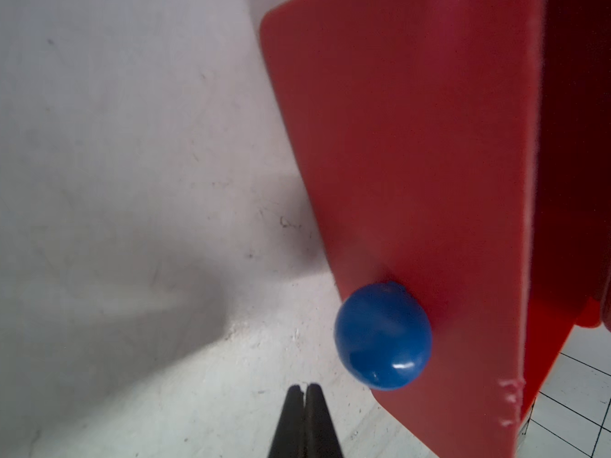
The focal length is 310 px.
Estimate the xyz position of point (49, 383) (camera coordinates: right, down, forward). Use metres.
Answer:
(-0.064, 0.036, 0.074)

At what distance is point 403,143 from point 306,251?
6.2 centimetres

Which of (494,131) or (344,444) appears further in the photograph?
(344,444)

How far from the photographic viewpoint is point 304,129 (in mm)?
94

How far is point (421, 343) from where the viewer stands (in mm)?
99

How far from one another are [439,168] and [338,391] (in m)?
0.133

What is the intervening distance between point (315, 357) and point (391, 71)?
0.118 meters

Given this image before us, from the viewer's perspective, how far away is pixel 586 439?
1.803 ft

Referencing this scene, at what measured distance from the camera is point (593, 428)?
1.782 feet

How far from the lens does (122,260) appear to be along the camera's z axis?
79 mm

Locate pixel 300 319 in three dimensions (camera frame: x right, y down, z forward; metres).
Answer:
(-0.002, 0.036, 0.132)

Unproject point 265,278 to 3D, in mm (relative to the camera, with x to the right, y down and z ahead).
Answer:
(-15, 17, 113)

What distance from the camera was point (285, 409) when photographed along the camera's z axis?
0.082 m

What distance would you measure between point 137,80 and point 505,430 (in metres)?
0.147

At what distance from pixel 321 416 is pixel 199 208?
6.2 cm

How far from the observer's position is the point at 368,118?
0.076m

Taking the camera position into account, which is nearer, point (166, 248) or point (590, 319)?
point (166, 248)

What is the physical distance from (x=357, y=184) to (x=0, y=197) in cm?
8.5

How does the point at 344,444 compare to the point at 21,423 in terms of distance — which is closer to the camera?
the point at 21,423

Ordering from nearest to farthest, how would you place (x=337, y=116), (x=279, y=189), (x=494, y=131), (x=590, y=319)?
(x=494, y=131) → (x=337, y=116) → (x=279, y=189) → (x=590, y=319)

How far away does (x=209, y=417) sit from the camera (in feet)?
0.365

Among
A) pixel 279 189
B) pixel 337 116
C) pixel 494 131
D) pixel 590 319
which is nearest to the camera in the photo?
pixel 494 131

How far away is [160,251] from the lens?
3.33 inches
